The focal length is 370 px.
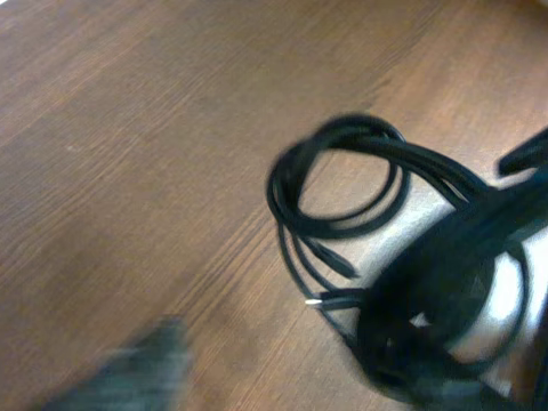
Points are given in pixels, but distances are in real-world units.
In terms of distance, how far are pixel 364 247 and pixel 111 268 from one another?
0.856 ft

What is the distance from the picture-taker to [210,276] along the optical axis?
1.223 feet

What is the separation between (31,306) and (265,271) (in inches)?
8.36

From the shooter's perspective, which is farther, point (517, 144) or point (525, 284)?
point (517, 144)

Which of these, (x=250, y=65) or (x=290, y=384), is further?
(x=250, y=65)

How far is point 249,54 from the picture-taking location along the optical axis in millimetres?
486

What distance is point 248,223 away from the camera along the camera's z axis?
39.9cm

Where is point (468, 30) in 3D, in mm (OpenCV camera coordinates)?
(315, -284, 577)

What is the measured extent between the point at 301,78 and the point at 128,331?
1.170 feet

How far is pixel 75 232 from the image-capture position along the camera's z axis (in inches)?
14.58

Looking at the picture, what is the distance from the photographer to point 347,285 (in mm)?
389

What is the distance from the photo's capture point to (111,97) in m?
0.431

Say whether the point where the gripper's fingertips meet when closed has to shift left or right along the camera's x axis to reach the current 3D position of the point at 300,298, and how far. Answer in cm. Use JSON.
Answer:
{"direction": "right", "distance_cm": 2.3}

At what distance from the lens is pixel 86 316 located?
1.128ft

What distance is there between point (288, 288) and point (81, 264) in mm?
199

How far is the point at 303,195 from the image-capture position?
0.421 meters

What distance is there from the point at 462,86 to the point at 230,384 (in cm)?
50.1

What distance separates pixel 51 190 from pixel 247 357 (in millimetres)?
254

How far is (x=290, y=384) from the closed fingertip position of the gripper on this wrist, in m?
0.285

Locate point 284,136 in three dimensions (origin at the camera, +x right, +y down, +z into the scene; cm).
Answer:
(1.4, -8.3, 44.7)

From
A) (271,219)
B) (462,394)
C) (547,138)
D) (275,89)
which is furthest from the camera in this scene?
(275,89)

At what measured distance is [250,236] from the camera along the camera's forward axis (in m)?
0.394

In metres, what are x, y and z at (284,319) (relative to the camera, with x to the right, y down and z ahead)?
(0.011, 0.113, 0.368)

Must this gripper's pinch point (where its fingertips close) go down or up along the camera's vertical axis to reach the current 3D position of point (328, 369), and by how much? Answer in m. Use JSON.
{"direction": "down", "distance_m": 0.125}

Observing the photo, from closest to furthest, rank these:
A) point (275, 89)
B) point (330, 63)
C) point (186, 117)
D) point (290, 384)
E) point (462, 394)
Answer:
point (462, 394), point (290, 384), point (186, 117), point (275, 89), point (330, 63)

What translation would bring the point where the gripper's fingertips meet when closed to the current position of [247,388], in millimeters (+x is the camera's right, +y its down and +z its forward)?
(-29, 134, 245)
